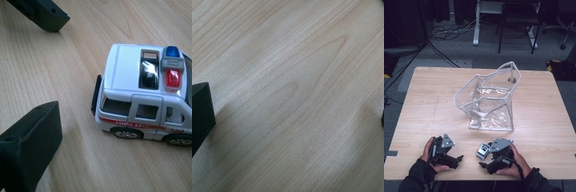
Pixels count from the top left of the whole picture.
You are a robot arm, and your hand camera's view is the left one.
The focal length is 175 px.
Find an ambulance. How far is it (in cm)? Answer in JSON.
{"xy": [151, 96], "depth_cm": 6.9}
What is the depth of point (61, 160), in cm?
9.4
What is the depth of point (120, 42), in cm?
13.4
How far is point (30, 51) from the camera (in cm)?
13.0
